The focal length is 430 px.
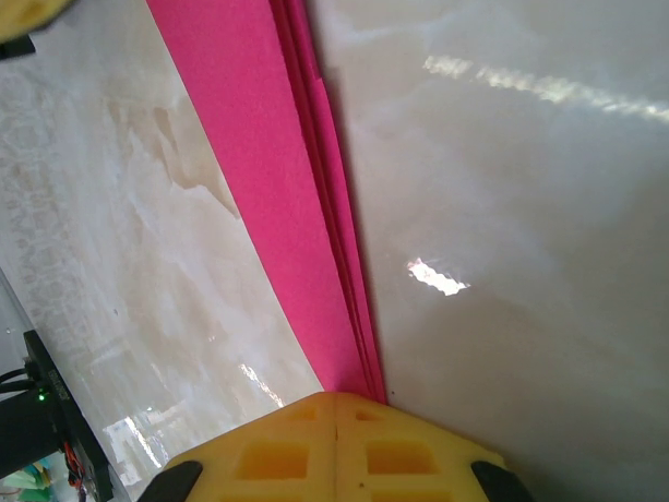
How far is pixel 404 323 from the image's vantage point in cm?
7.3

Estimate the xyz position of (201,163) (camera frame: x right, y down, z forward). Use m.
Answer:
(-0.033, -0.022, 0.108)

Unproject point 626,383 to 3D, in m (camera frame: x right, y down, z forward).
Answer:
(0.035, 0.016, 0.050)

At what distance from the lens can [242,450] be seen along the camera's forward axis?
0.068 meters

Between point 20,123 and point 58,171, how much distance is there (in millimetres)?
62

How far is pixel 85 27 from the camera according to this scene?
5.48 inches

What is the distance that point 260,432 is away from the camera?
0.237 feet

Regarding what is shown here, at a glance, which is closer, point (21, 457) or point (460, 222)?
point (460, 222)

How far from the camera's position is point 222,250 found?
4.38 inches

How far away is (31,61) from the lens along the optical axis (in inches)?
7.65

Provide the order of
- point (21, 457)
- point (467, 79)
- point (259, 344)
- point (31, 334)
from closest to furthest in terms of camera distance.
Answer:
point (467, 79) < point (259, 344) < point (21, 457) < point (31, 334)

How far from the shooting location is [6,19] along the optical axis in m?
0.088

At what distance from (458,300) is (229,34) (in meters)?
0.062

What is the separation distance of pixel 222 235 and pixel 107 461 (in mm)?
305

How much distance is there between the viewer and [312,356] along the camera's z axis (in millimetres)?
91

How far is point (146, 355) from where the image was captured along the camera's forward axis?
181mm

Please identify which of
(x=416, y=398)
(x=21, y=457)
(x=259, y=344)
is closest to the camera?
(x=416, y=398)

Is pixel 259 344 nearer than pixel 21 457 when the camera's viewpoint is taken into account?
Yes

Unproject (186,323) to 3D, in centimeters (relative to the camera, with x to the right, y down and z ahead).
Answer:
(-4.9, 2.4, 14.1)

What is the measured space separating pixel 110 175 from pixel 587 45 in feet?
0.513

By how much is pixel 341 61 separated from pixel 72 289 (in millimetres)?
246

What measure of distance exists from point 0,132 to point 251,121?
11.70 inches

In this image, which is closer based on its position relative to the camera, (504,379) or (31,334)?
(504,379)
